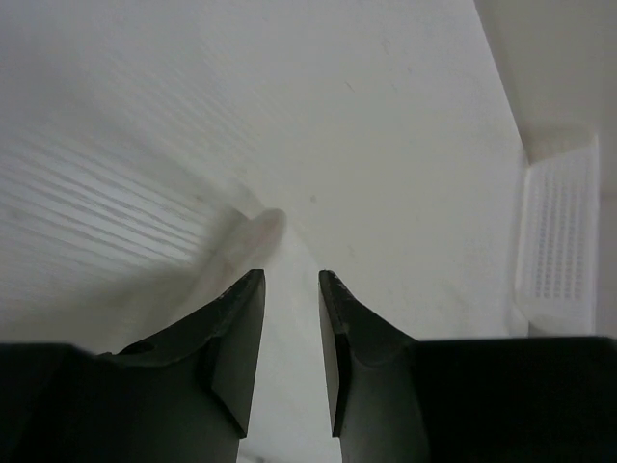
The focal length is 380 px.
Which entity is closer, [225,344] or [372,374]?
[372,374]

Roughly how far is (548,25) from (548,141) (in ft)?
0.842

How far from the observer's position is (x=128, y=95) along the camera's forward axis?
0.464ft

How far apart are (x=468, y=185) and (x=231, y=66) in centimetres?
35.2

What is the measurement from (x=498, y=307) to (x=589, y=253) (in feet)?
0.538

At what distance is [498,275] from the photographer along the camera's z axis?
1.815 ft

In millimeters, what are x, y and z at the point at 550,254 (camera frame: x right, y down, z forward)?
(408, 28, 609)

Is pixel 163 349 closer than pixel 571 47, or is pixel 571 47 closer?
pixel 163 349

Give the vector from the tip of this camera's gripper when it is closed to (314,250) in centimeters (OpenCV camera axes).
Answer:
(1.3, -0.9, 7.7)

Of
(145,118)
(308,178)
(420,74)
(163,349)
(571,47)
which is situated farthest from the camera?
(571,47)

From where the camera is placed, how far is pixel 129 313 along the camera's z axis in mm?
143

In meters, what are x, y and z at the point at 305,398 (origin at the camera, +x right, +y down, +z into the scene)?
(0.002, 0.095, 0.221)

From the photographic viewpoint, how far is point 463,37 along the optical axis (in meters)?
0.423

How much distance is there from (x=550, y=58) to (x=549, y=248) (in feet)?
0.956

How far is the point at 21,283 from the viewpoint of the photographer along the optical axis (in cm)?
11.7

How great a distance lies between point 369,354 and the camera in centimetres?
6.7

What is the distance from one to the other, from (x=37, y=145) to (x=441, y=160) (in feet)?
1.136

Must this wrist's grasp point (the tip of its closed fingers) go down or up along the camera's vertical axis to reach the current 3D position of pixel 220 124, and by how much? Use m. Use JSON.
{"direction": "up", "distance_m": 0.068}

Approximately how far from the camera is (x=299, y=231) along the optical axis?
0.708ft

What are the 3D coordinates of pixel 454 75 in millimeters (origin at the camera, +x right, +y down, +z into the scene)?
(166, -174, 404)

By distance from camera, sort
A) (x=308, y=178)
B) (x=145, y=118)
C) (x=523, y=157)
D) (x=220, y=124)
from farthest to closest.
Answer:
(x=523, y=157) > (x=308, y=178) > (x=220, y=124) > (x=145, y=118)

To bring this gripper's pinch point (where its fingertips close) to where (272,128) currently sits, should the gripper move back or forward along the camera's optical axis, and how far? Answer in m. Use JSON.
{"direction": "forward", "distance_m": 0.049}

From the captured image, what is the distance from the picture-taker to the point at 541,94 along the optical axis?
0.592m

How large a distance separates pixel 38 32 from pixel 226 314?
110 millimetres

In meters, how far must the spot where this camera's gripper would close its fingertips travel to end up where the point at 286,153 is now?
0.085

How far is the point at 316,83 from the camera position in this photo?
8.89 inches

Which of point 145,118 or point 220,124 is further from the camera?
point 220,124
